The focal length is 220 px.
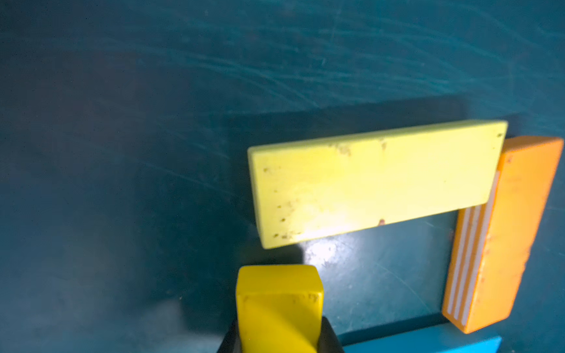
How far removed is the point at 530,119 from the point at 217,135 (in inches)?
5.04

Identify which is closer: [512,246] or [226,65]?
[226,65]

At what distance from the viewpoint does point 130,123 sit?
0.063 meters

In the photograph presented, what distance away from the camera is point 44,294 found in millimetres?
68

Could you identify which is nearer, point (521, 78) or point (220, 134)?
point (220, 134)

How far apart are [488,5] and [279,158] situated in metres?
0.086

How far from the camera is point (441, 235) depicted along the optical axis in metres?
0.102

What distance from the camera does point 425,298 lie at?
0.112 metres

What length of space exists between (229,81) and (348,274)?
86 mm

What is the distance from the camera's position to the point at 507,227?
0.305ft

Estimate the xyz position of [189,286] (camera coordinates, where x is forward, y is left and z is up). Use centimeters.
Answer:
(7.9, 3.5, -3.9)

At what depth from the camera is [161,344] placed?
8.3 cm

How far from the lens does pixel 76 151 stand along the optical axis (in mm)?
61

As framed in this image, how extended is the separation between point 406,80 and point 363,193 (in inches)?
1.58

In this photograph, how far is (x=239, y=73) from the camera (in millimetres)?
66

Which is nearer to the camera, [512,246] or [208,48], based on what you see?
[208,48]

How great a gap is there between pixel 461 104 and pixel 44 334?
6.73 inches

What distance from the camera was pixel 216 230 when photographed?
7.6cm

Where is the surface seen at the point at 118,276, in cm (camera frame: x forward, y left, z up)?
(7.2, 5.7, -3.2)

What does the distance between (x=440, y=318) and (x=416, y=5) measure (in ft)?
0.459

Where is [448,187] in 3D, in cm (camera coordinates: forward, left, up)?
(8.0, -5.9, -0.4)
